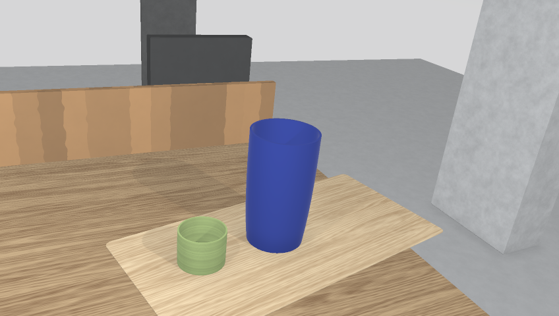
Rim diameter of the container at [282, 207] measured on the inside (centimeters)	11.1 cm
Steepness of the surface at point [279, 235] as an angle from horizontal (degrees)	86°
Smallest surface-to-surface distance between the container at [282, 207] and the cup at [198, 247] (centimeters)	5.2 cm
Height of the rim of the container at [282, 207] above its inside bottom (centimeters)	20.1 cm
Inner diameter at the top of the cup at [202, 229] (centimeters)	7.4 cm
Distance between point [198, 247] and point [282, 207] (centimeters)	14.9 cm
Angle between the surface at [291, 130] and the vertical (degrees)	0°
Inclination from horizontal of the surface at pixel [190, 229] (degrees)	90°
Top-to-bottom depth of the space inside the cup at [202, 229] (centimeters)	5.7 cm
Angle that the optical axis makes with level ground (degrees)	24°
